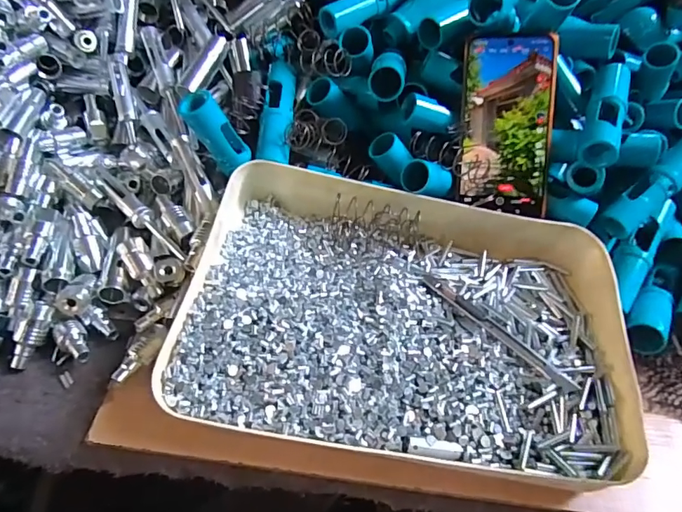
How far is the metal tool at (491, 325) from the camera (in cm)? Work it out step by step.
Edge pixels: (424, 275), (577, 391)
Physical size parallel to the image plane ~ 15.2 cm
Size in pixels = sqrt((577 - 424)**2 + (391 - 275)**2) = 192 px
Focal length ~ 470 px
Depth = focal length * physical size / size in pixels = 470 * 15.2 / 192 = 37.2 cm
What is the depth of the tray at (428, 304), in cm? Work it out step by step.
Edge pixels: (160, 350), (646, 450)
Physical size parallel to the image plane ~ 38.8 cm
Size in pixels = sqrt((646 - 160)**2 + (450 - 350)**2) = 496 px
Depth = focal length * physical size / size in pixels = 470 * 38.8 / 496 = 36.8 cm
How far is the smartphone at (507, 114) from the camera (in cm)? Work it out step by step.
Edge pixels: (515, 36), (504, 211)
Physical size parallel to the image plane ~ 15.3 cm
Size in pixels = sqrt((515 - 504)**2 + (211 - 36)**2) = 175 px
Depth = focal length * physical size / size in pixels = 470 * 15.3 / 175 = 41.1 cm
